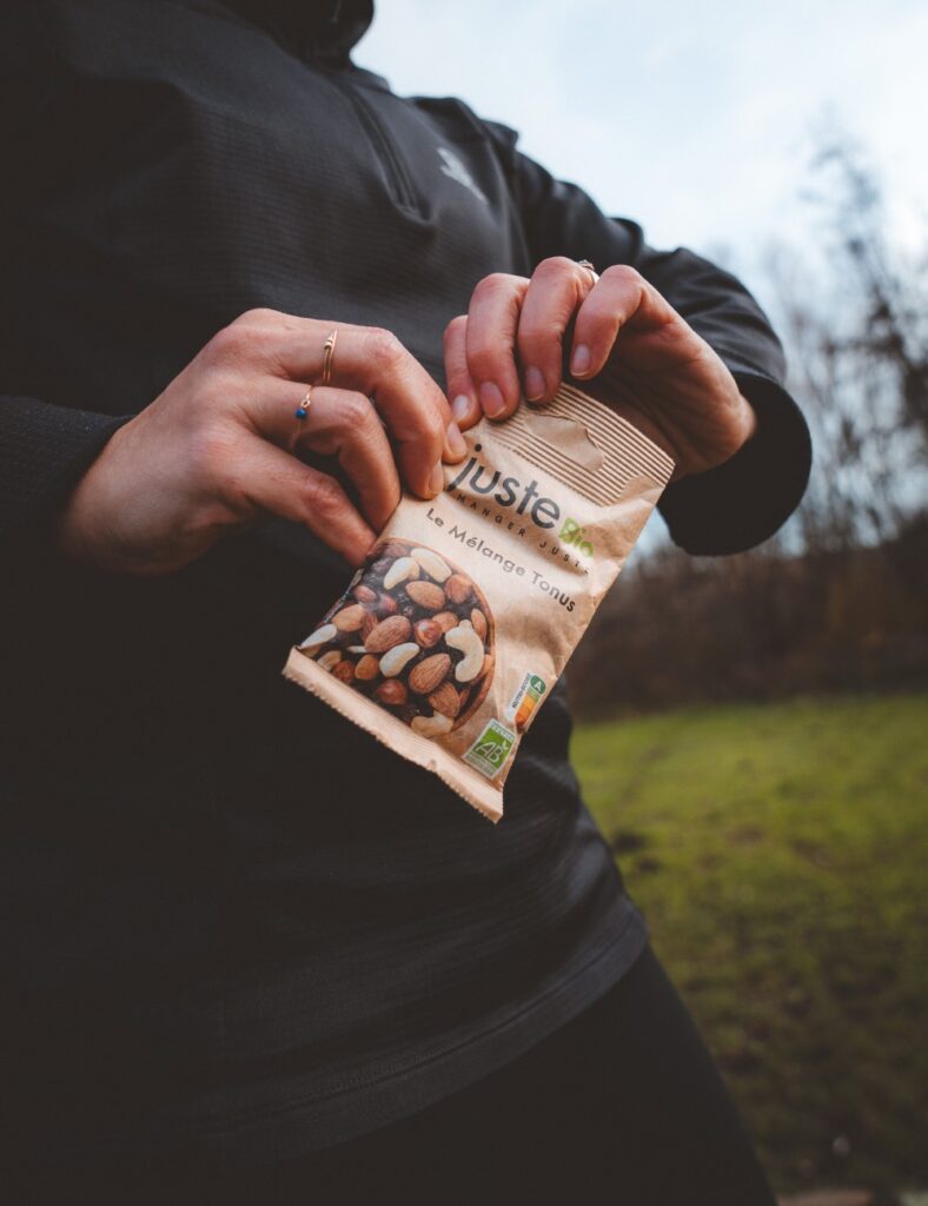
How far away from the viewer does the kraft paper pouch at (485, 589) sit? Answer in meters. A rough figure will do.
Close to 0.25 m.
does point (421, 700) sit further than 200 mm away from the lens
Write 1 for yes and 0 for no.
1
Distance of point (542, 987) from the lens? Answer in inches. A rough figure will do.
That's 12 in.
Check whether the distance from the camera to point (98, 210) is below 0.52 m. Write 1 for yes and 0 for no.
1
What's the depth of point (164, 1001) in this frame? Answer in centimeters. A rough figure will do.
About 24 cm from the camera.
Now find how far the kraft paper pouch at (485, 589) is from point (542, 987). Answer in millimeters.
Just about 151 mm.
